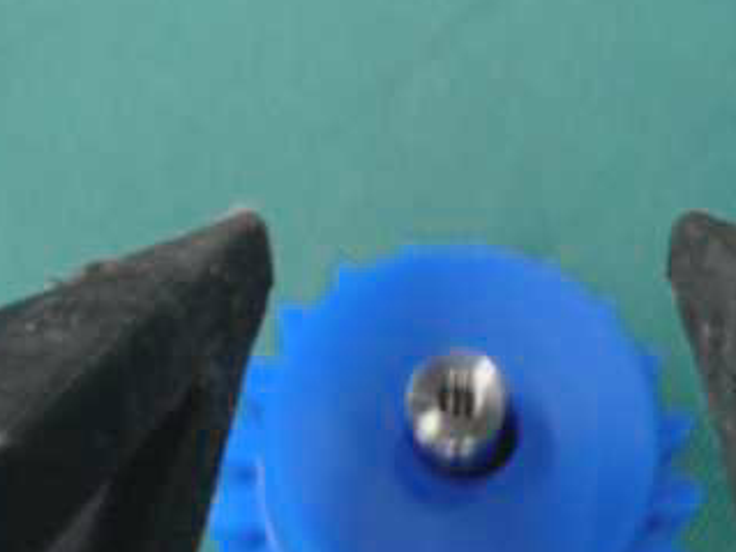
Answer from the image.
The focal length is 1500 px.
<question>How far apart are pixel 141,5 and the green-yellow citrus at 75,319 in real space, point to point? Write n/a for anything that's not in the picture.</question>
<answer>n/a</answer>
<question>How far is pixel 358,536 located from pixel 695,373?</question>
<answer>They're about 0.079 meters apart.</answer>
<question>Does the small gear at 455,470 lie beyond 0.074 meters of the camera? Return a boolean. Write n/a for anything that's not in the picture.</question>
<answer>true</answer>
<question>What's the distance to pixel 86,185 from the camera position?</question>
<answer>Approximately 0.249 meters.</answer>
